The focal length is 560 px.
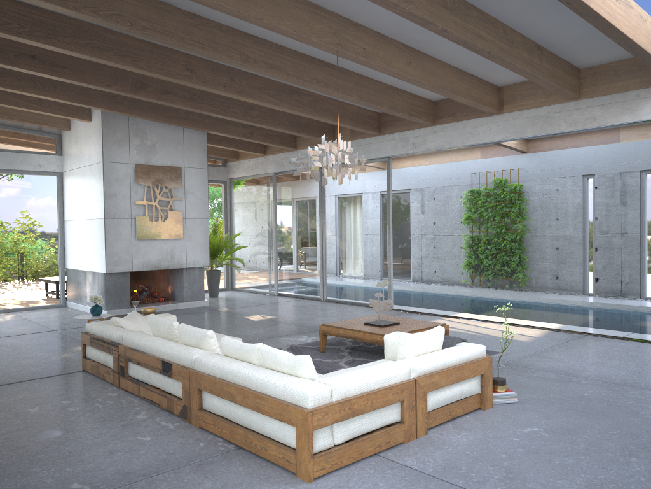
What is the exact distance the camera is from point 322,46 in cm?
601

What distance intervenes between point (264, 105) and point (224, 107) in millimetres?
1074

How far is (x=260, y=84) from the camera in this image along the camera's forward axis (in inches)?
326

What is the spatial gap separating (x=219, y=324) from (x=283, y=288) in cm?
373

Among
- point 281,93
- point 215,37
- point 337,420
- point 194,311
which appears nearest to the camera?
point 337,420

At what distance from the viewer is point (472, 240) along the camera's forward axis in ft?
44.1

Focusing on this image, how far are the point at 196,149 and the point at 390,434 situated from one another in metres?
8.30

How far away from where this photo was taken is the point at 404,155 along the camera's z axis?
978cm

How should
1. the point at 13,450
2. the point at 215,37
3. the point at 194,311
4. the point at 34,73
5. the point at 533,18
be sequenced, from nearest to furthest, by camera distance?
the point at 13,450
the point at 533,18
the point at 215,37
the point at 34,73
the point at 194,311

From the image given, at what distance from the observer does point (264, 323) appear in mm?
8846

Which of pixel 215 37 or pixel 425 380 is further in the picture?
pixel 215 37

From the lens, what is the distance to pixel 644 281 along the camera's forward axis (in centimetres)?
1088

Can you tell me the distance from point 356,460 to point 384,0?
12.2ft

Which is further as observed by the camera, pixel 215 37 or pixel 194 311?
pixel 194 311

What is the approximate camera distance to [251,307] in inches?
421

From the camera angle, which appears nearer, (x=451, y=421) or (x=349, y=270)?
(x=451, y=421)

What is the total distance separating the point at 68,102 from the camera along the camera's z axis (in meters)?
8.74

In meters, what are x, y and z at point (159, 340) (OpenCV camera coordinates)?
(-1.44, 0.83, 4.87)

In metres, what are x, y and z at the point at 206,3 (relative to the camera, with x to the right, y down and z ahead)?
(-1.08, -2.17, 5.09)

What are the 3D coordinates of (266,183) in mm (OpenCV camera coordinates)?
(-1326, -1369, 12710)

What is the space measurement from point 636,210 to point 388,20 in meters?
7.36

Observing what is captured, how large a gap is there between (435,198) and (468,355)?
34.1 ft

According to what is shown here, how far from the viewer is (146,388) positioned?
15.9ft
